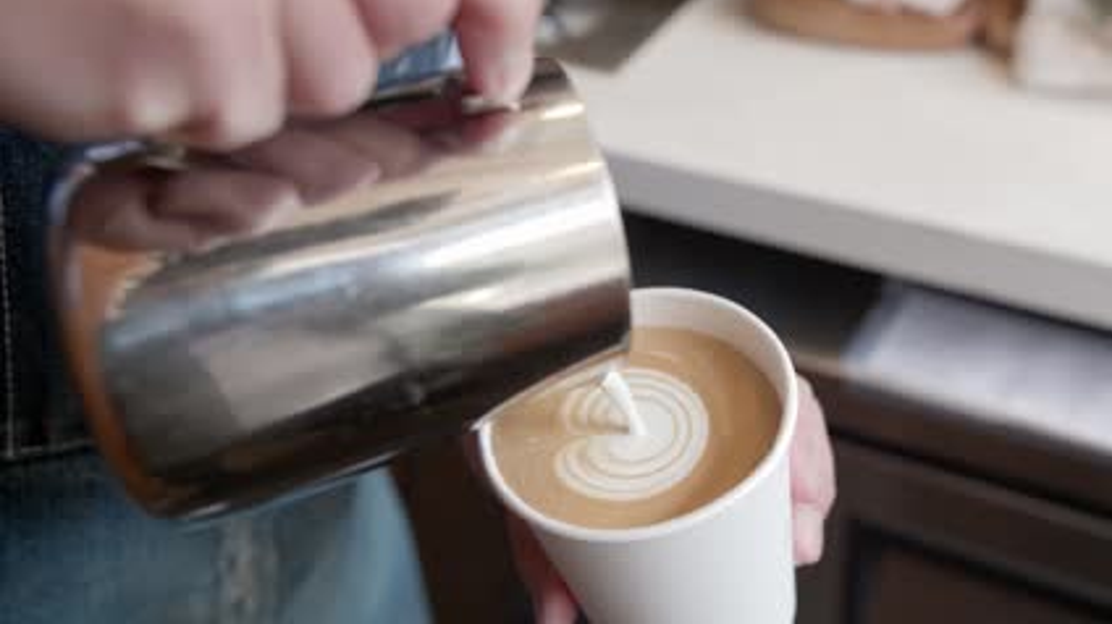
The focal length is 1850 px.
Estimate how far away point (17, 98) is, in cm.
30.0
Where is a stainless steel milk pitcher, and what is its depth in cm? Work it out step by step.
Pixel: (334, 287)
Opposite edges: (72, 365), (617, 208)
Size in the image = √((617 - 72)² + (365 - 208)²) = 567 px
Real size ≈ 10.5 cm
Depth = focal length × real size / size in the image = 1850 × 10.5 / 567 = 34.3 cm
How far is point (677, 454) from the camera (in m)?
0.420
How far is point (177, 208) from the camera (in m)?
0.337
